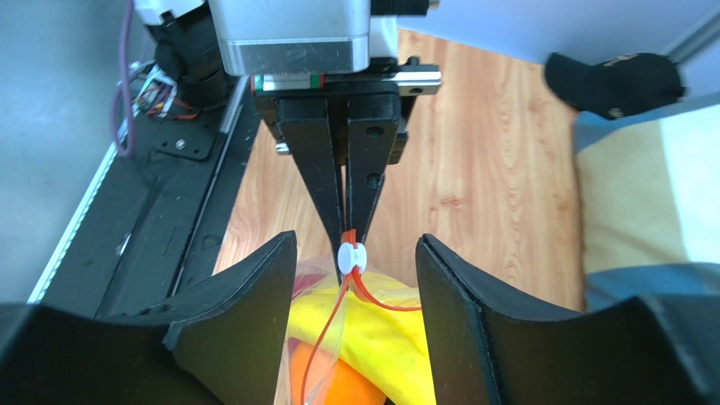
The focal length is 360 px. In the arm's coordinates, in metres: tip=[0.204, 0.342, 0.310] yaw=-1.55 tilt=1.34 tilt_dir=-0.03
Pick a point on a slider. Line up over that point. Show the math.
Slider: pixel (351, 257)
Spot straight below the gripper: (299, 328)
Offset right in the picture ≈ 0.008 m
Offset up in the picture ≈ 0.007 m
Picture right, in the arm's axes = (cos(yaw), sin(yaw)) = (cos(-1.55), sin(-1.55)) = (0.021, -1.000)
Picture up, in the arm's axes = (-sin(yaw), cos(yaw)) = (1.000, 0.021)
Move = offset right · picture right + offset up · picture up = 0.008 · (0.021, -1.000) + 0.007 · (1.000, 0.021) = (0.007, -0.008) m
New position = tip + move = (0.204, 0.342) + (0.007, -0.008) = (0.211, 0.334) m
Distance to move = √(0.007² + (-0.008)²) = 0.011 m
Already lined up (within 0.02 m)? 0.011 < 0.02, so yes
